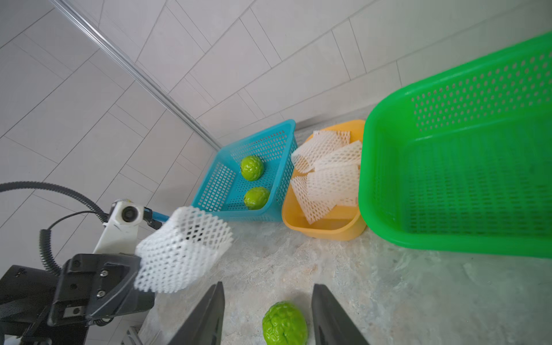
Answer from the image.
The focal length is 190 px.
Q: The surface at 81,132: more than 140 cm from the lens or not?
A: nope
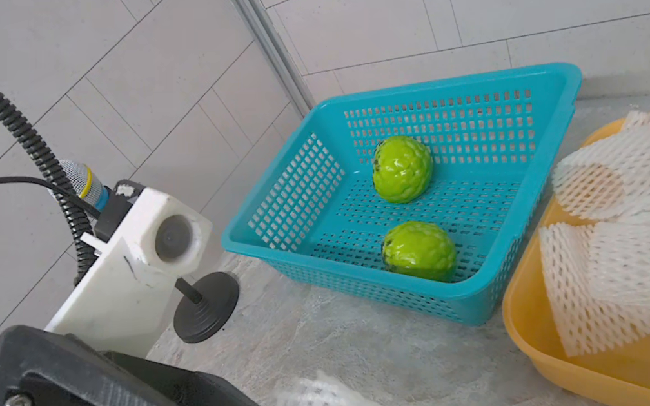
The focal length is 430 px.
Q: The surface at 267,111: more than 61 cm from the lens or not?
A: yep
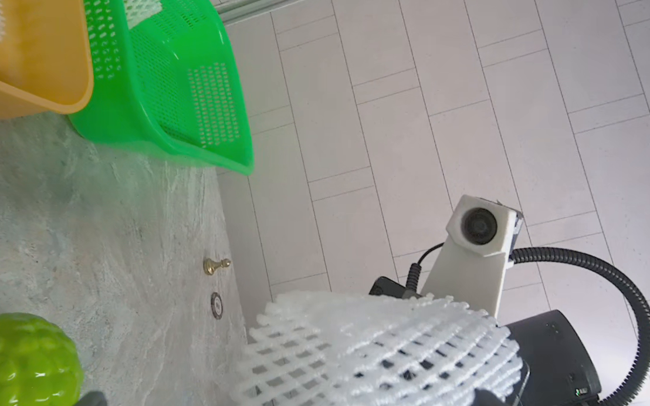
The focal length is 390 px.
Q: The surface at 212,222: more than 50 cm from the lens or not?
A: yep
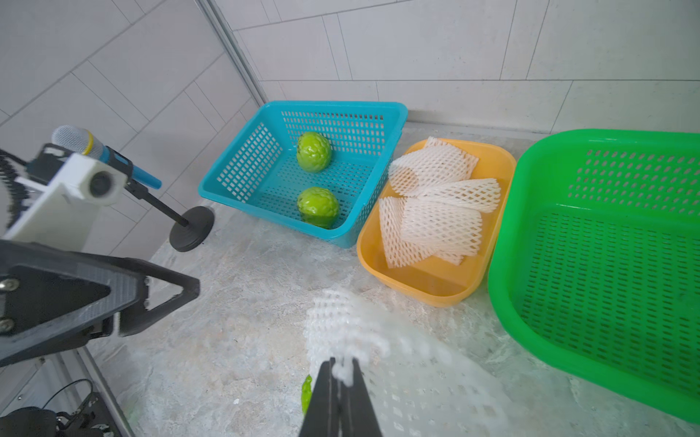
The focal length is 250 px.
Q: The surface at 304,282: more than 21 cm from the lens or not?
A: yep
